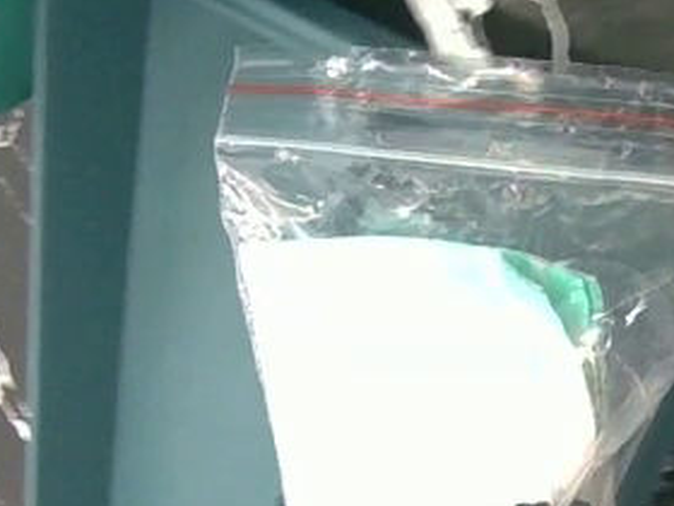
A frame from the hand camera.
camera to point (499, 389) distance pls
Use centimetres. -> 14.1 cm
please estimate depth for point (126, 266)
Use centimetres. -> 29.0 cm
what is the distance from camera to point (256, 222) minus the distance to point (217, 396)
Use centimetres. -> -13.3 cm
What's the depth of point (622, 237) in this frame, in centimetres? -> 13.5 cm
